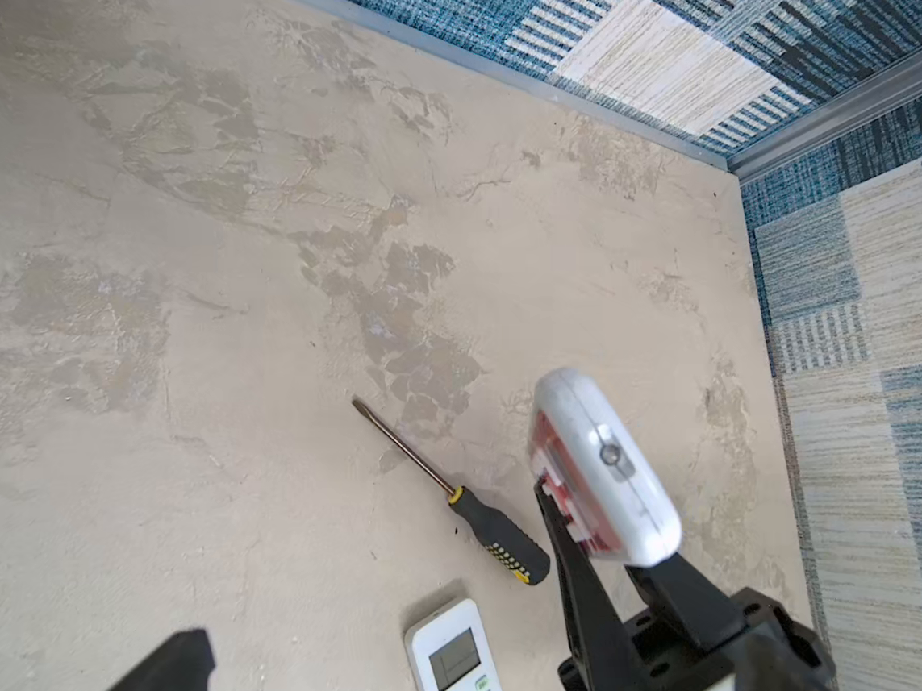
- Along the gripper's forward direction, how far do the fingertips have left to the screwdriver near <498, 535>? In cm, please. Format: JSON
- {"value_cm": 23.8}
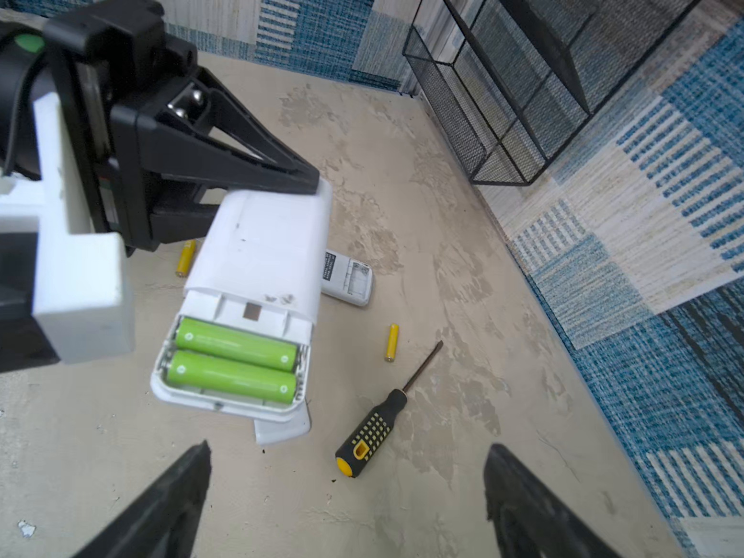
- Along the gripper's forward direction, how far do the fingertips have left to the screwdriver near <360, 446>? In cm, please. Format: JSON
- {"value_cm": 13.1}
